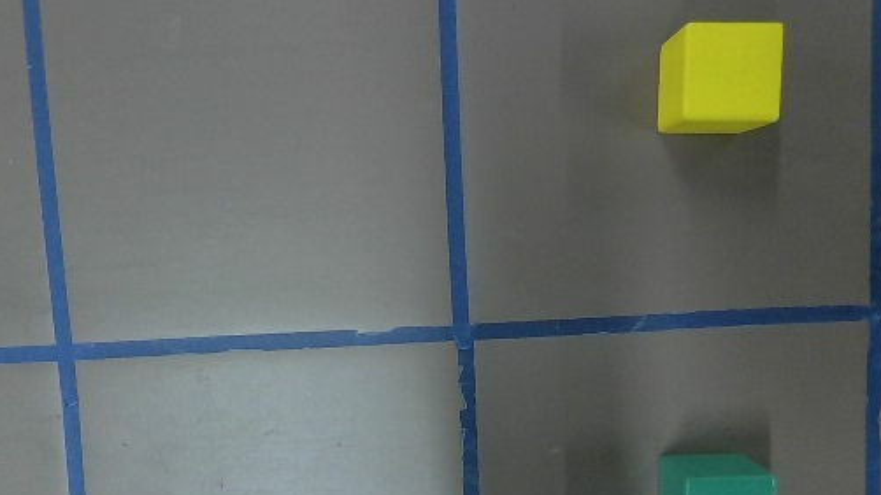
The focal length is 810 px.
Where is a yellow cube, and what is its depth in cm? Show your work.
Position in the image: (723, 78)
Edges: (658, 78), (781, 78)
Span in pixels = 781 - 658 = 123 px
True span ≈ 6.3 cm
Distance = focal length × true span / span in pixels = 810 × 6.3 / 123 = 41.5 cm
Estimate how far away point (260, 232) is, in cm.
47.9
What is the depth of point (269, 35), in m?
0.467
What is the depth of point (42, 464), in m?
0.496
